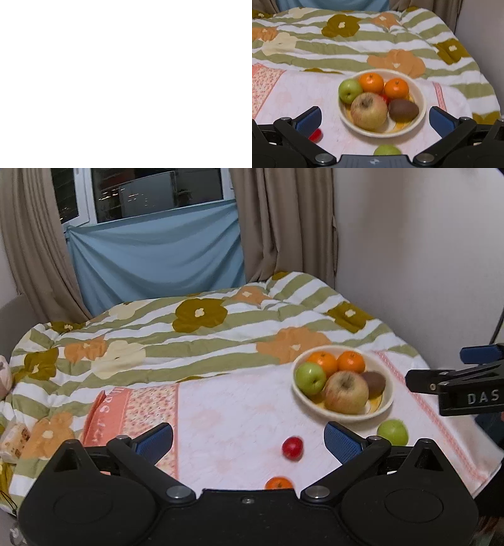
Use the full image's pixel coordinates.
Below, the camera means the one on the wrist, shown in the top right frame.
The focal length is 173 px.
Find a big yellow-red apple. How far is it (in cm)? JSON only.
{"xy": [369, 111], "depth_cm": 30.6}
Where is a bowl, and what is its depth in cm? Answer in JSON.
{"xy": [420, 118], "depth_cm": 32.9}
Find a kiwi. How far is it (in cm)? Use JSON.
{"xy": [403, 110], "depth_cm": 34.3}
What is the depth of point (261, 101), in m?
0.38
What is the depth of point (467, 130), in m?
0.07
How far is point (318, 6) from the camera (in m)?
1.54
